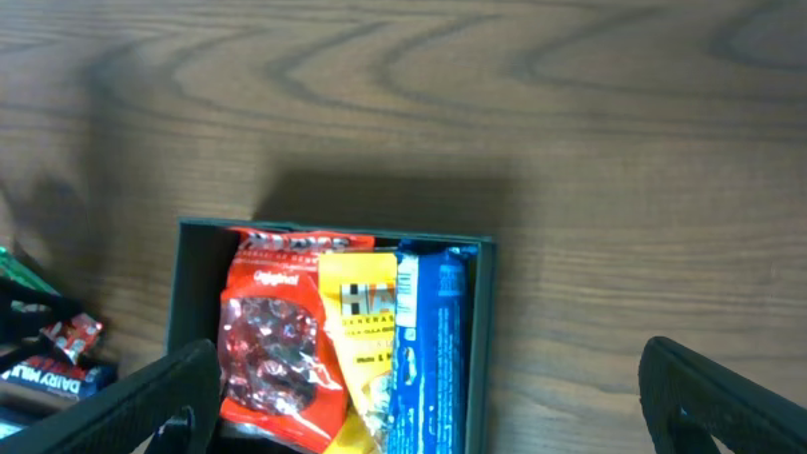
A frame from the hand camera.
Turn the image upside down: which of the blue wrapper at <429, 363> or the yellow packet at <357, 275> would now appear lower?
the yellow packet
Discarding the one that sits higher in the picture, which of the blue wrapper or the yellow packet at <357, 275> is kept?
the blue wrapper
